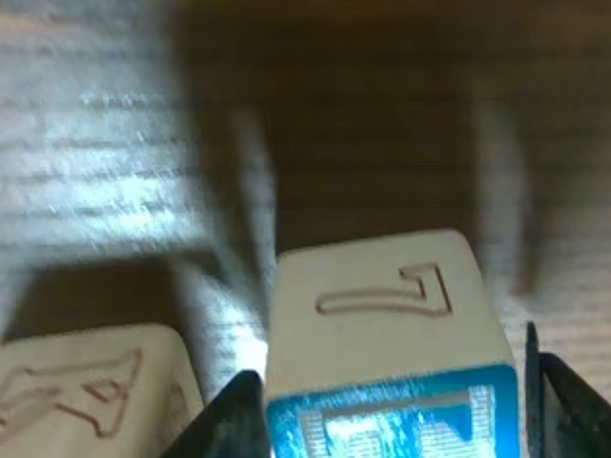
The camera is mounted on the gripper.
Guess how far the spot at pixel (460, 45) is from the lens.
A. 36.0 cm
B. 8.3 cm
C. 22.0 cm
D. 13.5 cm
B
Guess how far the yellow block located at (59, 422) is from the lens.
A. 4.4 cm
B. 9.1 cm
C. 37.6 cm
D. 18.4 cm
B
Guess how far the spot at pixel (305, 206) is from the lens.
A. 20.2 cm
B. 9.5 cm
B
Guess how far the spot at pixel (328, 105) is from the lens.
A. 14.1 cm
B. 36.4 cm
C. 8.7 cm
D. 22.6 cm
C
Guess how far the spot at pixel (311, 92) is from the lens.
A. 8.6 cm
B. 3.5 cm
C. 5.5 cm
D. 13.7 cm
A
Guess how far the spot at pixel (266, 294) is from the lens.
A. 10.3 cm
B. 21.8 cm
A
